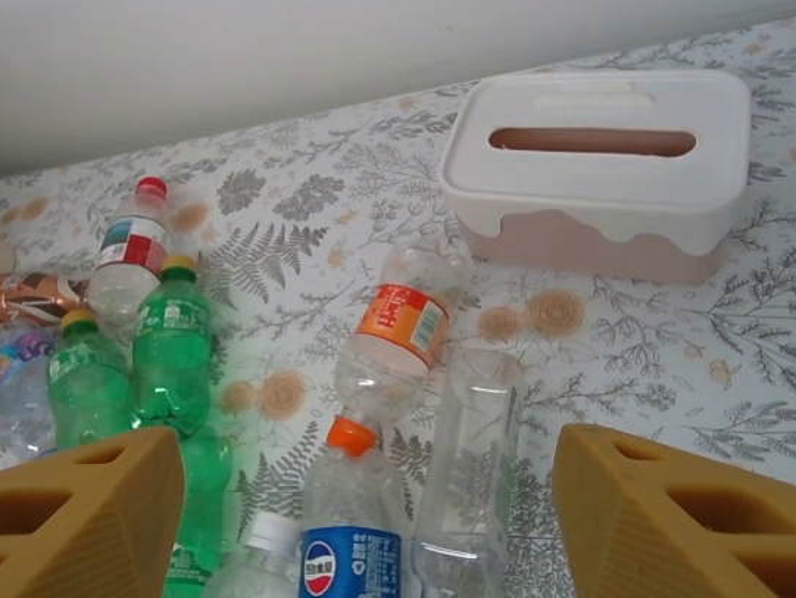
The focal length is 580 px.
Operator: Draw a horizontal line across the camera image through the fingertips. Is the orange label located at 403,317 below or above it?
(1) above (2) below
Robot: (1) above
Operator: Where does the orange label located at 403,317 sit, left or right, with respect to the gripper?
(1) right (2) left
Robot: (1) right
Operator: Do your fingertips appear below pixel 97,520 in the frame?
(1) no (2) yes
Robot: (1) no
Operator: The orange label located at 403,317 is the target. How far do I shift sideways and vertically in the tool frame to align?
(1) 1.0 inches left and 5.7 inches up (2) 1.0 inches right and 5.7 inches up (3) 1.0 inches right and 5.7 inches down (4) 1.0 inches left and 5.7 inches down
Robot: (3) 1.0 inches right and 5.7 inches down
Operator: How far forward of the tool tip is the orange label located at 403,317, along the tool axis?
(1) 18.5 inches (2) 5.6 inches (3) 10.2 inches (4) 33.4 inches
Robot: (3) 10.2 inches
